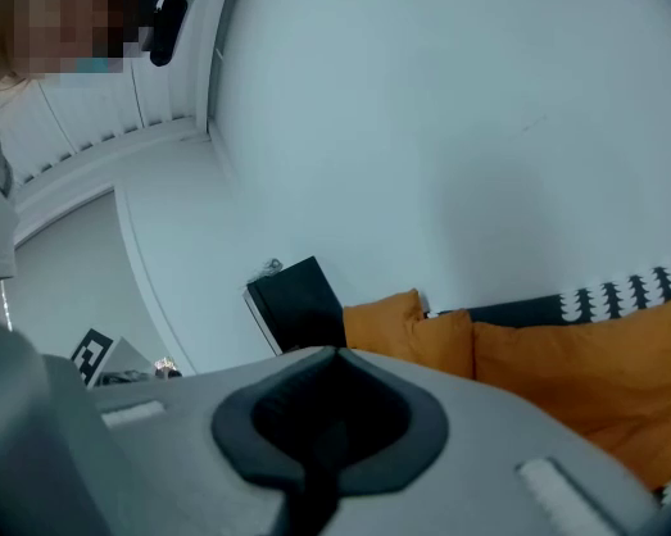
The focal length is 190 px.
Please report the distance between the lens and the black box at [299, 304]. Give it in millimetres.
About 993 millimetres.
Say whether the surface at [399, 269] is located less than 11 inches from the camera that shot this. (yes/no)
No.
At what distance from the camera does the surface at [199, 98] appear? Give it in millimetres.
About 1097 millimetres.
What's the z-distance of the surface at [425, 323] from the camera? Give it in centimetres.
About 52.6 centimetres.
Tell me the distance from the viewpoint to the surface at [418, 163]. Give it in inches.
About 18.2 inches.
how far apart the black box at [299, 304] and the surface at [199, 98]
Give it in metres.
About 1.915 metres.
